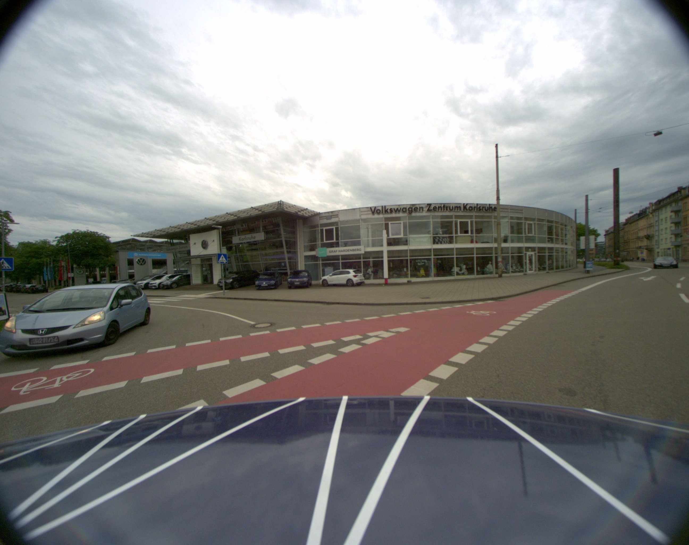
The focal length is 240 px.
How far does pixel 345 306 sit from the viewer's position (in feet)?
38.8

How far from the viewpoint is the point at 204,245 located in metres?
28.0

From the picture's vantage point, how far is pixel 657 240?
68707 mm

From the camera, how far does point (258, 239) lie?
24221 millimetres

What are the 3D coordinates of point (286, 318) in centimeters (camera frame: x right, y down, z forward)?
(-227, 163, 920)

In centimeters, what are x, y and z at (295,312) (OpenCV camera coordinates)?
(-221, 163, 1067)

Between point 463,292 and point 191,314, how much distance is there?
47.4 ft

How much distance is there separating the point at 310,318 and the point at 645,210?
121 meters

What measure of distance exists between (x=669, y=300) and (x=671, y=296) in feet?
5.48

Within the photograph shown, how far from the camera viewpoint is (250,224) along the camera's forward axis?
28985 mm

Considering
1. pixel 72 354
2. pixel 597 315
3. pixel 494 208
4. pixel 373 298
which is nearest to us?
pixel 72 354

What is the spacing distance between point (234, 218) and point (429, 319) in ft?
73.5

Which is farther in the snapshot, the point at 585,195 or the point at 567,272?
the point at 567,272

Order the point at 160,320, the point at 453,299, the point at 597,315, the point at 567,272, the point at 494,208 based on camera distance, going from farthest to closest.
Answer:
the point at 567,272 → the point at 494,208 → the point at 453,299 → the point at 160,320 → the point at 597,315

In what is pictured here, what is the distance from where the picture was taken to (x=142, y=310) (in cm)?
798

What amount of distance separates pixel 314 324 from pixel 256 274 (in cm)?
1950

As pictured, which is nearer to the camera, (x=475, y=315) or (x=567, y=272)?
(x=475, y=315)

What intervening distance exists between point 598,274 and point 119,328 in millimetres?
33858

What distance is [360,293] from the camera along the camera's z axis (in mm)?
15730

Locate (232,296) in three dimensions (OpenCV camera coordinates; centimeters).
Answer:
(-817, 156, 1738)

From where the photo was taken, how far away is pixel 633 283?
15.0 m

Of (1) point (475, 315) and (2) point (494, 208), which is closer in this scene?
(1) point (475, 315)

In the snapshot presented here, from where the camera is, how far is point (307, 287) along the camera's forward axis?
67.8 feet
